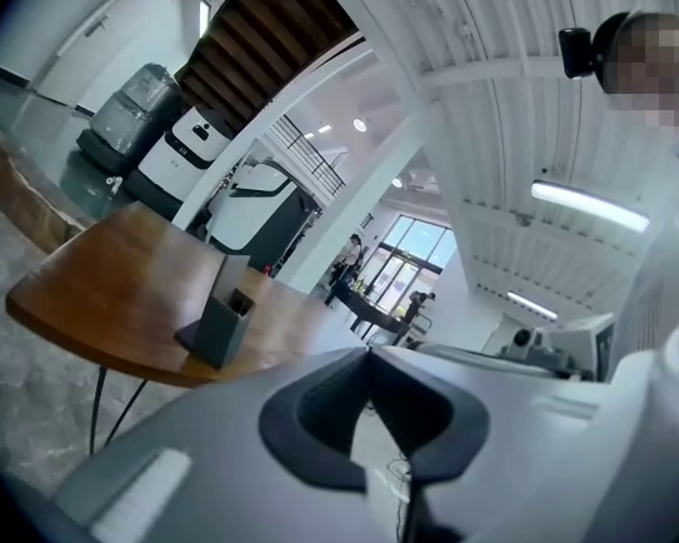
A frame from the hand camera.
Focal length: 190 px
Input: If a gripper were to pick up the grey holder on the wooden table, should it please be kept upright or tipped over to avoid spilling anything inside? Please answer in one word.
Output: Upright
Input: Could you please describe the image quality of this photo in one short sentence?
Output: The photo is a bit soft, with strong wide-angle distortion and a tilted view.
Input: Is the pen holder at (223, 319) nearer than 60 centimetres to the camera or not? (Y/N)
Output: Y.
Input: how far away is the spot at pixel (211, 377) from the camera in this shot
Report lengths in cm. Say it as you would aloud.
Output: Twenty-four centimetres.
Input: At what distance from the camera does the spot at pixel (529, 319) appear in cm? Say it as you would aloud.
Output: Three hundred forty-three centimetres.
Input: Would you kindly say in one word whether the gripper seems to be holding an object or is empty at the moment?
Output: Empty
